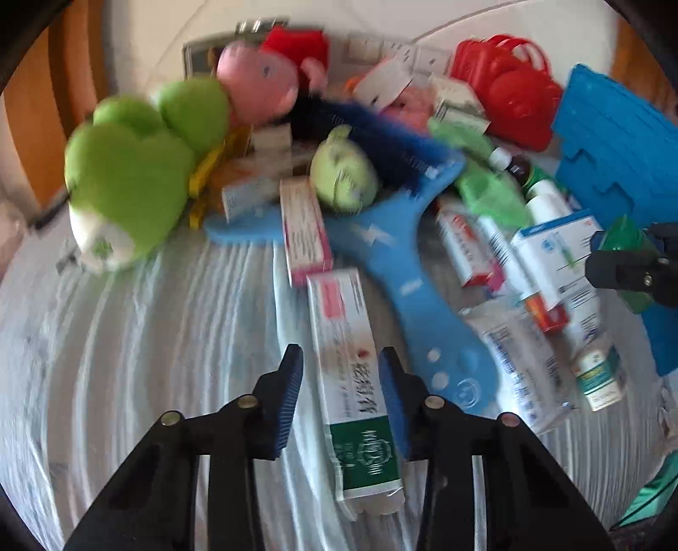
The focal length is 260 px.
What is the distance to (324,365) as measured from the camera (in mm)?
128

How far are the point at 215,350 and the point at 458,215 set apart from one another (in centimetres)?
20.8

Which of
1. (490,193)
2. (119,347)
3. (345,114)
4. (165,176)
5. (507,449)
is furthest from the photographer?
(345,114)

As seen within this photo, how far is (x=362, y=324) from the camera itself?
0.141 m

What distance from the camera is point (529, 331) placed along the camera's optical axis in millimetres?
144

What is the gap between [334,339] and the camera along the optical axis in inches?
5.34

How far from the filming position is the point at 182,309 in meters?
0.150

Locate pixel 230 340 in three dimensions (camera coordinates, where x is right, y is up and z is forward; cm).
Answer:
(-6.3, -3.3, 14.2)

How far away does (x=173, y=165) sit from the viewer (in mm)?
169

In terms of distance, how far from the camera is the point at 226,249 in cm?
18.5

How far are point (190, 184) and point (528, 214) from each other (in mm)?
318

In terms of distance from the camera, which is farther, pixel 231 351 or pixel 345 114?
pixel 345 114

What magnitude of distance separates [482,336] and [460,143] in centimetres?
21.5

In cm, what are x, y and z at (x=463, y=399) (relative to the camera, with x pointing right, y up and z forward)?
(7.1, -6.4, 12.4)

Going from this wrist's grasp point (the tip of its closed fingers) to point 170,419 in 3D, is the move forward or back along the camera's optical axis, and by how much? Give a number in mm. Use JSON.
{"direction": "back", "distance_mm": 69}

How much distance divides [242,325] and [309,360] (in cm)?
4.5

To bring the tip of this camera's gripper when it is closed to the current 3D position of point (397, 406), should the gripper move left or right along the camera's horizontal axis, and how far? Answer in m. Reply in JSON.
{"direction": "right", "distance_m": 0.021}

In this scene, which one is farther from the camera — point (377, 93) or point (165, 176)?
point (377, 93)

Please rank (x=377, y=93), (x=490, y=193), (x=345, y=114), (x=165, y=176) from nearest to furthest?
(x=165, y=176)
(x=490, y=193)
(x=345, y=114)
(x=377, y=93)

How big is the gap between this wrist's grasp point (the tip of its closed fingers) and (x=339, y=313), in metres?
0.024

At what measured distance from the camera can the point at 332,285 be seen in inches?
6.07

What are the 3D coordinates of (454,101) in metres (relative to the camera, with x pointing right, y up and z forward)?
(0.169, 0.264, 0.278)

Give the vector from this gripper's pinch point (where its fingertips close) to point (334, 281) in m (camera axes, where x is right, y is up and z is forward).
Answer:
(-0.001, 0.037, 0.025)

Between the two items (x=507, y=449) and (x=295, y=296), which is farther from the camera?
(x=295, y=296)

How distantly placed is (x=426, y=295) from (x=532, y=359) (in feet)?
0.287

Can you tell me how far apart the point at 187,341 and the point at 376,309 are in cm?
12.0

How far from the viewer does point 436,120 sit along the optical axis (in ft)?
0.812
